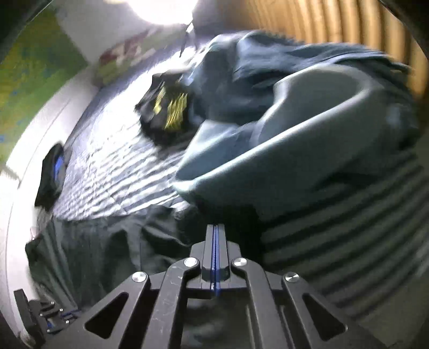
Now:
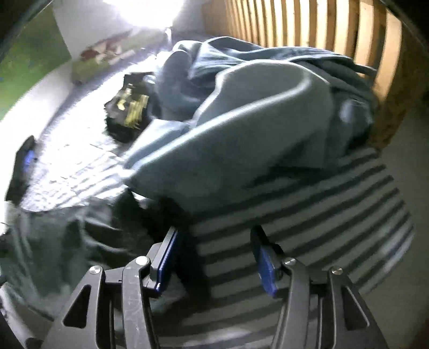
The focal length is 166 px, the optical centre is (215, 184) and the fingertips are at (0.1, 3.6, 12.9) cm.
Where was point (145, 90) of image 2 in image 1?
[182, 90]
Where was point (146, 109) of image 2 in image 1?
[187, 110]
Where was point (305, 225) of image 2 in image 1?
[356, 231]
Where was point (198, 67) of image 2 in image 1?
[244, 67]
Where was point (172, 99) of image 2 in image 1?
[218, 101]
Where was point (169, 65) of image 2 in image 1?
[209, 64]
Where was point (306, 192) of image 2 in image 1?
[360, 198]
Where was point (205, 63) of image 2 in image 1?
[250, 62]
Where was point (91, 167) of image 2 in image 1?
[131, 173]
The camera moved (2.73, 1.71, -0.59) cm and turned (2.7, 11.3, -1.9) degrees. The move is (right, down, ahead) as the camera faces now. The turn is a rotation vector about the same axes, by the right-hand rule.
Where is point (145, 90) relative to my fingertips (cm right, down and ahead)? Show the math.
Match in image 1: (182, 90)
Lens distortion: too large to triangulate
Depth ≈ 23.8 cm
Right of the camera ≈ -12.1 cm
Down from the camera ≈ -16.5 cm
Offset = (right, down, depth) - fingertips = (-12.1, -16.5, 23.8) - (0.1, 3.6, 12.9) = (-12.2, -20.1, 10.9) cm
Is that point where the fingertips would close? no
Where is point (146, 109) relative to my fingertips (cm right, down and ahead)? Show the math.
Match in image 1: (187, 110)
Lens distortion: too large to triangulate
Depth ≈ 23.7 cm
Right of the camera ≈ -11.3 cm
Down from the camera ≈ -12.2 cm
Offset = (right, down, depth) - fingertips = (-11.3, -12.2, 23.7) - (0.1, 3.6, 12.9) = (-11.4, -15.8, 10.8) cm
Is that point where the fingertips would close? no
